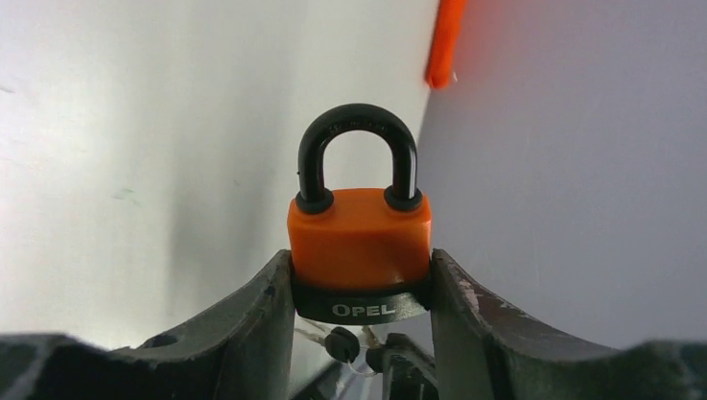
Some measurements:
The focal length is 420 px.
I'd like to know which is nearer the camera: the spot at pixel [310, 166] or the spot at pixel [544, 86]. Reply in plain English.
the spot at pixel [310, 166]
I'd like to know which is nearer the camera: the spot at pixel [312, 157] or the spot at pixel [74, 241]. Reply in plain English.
the spot at pixel [312, 157]
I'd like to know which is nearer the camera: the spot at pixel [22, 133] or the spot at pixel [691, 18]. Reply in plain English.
the spot at pixel [22, 133]
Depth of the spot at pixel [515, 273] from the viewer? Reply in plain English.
About 729 mm.
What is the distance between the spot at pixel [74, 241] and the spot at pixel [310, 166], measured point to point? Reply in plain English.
It's about 193 mm.
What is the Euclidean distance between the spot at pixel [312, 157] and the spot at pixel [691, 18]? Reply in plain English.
That's roughly 719 mm.
